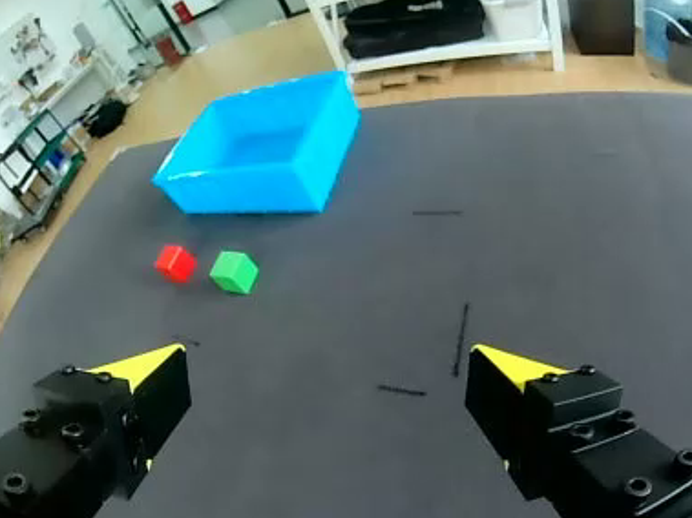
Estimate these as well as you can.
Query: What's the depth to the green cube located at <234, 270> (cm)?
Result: Approx. 35.9 cm
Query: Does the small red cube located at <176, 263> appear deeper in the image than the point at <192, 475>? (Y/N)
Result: Y
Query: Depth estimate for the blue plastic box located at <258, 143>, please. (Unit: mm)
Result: Approx. 530 mm
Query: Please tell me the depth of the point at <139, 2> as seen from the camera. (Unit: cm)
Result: Approx. 324.7 cm
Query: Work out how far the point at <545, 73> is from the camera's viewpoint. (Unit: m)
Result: Approx. 1.446 m
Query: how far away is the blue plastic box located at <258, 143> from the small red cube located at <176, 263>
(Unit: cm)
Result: Approx. 22.3 cm
